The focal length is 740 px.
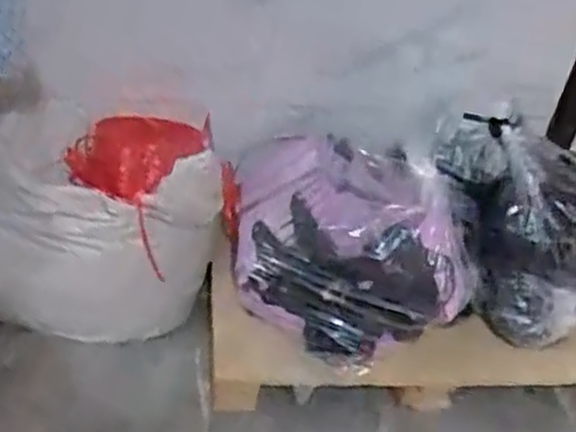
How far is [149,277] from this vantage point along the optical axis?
1.570m

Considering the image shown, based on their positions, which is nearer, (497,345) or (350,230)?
(350,230)

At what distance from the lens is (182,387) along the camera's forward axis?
157.4 centimetres

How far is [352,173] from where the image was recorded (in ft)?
5.230

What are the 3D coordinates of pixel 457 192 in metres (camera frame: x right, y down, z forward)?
(0.352, -0.048, 1.545)

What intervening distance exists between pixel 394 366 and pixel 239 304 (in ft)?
1.150

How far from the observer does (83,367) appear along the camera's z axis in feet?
5.197

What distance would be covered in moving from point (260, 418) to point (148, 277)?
38.1cm

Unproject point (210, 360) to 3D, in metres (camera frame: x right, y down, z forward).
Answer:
(-0.167, 0.311, 1.579)

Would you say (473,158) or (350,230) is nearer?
(350,230)

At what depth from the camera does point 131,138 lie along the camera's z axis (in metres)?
1.605

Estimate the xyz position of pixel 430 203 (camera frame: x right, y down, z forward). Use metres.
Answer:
(0.258, -0.023, 1.350)

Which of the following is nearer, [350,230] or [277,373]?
[350,230]

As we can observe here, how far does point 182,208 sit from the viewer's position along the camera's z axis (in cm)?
153.0

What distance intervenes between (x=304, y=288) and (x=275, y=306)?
85mm

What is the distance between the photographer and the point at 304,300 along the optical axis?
4.990ft

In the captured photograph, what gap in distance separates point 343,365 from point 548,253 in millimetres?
479

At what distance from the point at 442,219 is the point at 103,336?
2.547 ft

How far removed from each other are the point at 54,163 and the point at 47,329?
0.372 m

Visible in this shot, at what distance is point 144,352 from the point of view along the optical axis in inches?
62.91

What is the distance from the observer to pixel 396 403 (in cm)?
154.9
